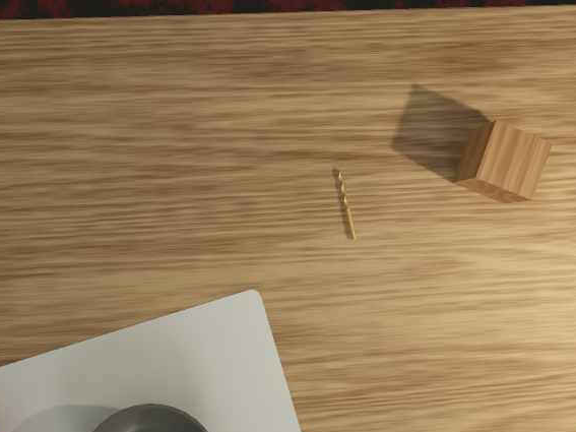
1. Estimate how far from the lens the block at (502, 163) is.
57.0 cm
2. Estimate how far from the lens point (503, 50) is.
63.6 cm
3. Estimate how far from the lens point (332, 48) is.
61.7 cm
